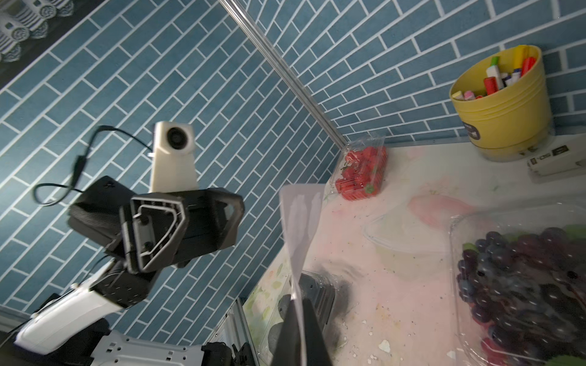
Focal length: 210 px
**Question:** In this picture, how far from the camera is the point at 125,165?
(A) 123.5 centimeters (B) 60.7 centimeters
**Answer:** (B)

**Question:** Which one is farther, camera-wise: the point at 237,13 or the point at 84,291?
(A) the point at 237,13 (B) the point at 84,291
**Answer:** (A)

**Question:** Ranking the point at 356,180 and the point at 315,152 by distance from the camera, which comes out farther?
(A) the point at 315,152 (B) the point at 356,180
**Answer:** (A)

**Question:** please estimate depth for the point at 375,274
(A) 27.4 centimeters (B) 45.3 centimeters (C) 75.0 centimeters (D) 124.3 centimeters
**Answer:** (B)

